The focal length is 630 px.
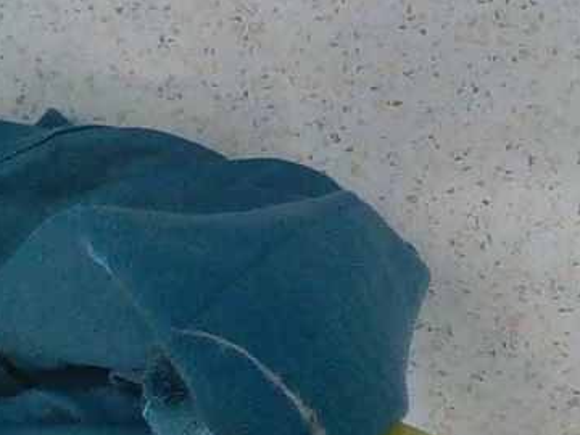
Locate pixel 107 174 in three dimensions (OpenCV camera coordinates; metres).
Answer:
(-0.076, -0.018, 0.267)

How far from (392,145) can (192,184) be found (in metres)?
0.080

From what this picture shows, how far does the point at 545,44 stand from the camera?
0.776 ft

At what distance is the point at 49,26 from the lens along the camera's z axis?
303mm

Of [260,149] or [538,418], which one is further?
[260,149]

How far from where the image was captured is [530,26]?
0.784ft

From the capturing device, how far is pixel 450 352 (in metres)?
0.232

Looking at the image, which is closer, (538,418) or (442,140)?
(538,418)

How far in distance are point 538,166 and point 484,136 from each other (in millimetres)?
24

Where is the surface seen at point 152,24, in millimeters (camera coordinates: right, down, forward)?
(-62, -87, 287)

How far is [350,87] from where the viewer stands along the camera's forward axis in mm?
257

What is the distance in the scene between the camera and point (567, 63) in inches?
9.18

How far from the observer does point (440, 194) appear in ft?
0.790

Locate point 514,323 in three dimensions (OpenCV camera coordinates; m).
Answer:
(0.083, 0.039, 0.227)

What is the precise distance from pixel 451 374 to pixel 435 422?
0.061 ft

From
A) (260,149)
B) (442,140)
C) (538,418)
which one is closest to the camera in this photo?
(538,418)

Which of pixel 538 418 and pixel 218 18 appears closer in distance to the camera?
pixel 538 418

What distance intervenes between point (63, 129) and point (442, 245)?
163 mm

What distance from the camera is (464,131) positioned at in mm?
241

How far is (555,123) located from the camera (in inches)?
9.13

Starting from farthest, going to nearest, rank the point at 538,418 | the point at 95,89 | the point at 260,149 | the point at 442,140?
1. the point at 95,89
2. the point at 260,149
3. the point at 442,140
4. the point at 538,418

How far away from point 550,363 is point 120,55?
223 mm
